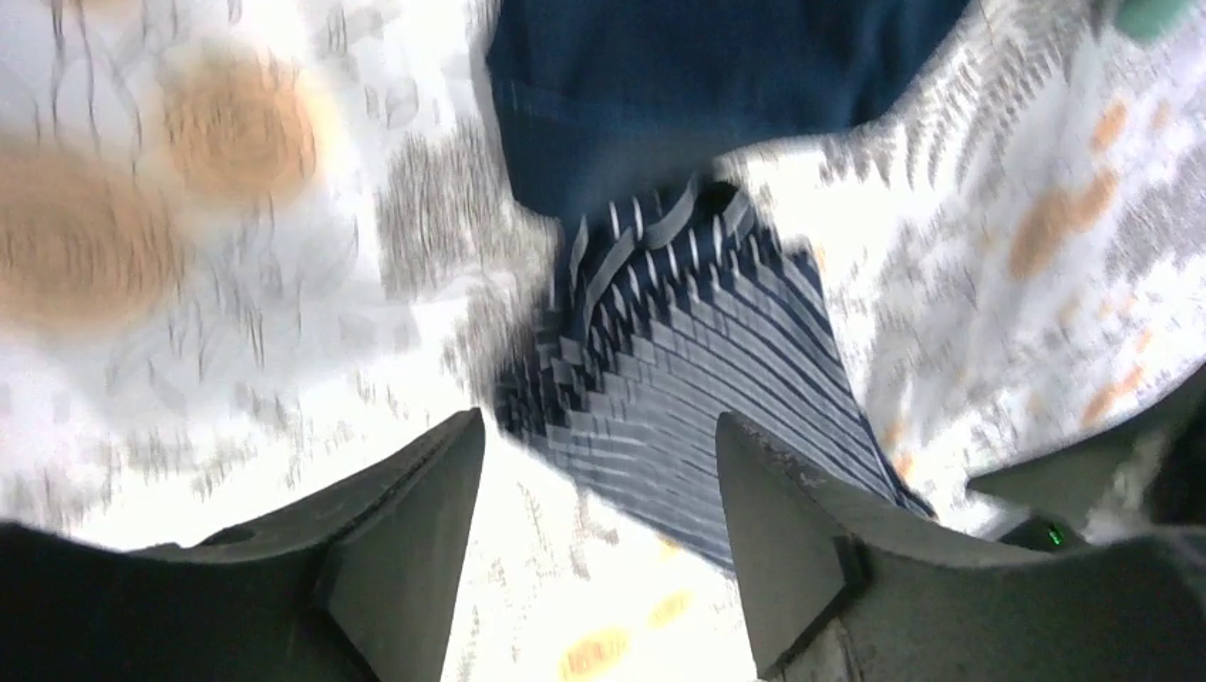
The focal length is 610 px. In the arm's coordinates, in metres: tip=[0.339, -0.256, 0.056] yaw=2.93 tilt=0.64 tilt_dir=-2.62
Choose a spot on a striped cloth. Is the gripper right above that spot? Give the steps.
Striped cloth: at (684, 333)
Where the gripper would land: (527, 353)
Offset right in the image ≈ 0.051 m
Offset up in the image ≈ -0.001 m
Image right, in the arm's axes = (cos(yaw), sin(yaw)) = (cos(2.93), sin(2.93)) = (-0.978, 0.210)
Image up, in the arm's axes = (-sin(yaw), cos(yaw)) = (-0.210, -0.978)
Move = offset right × image right + offset up × image up = 0.051 × (-0.978, 0.210) + (-0.001) × (-0.210, -0.978) = (-0.050, 0.012) m
Goal = tip + move = (0.339, -0.256) + (-0.050, 0.012) = (0.289, -0.244) m
Distance to move = √((-0.050)² + 0.012²) = 0.051 m
Lined up (within 0.02 m)? 0.051 ≥ 0.02, so no
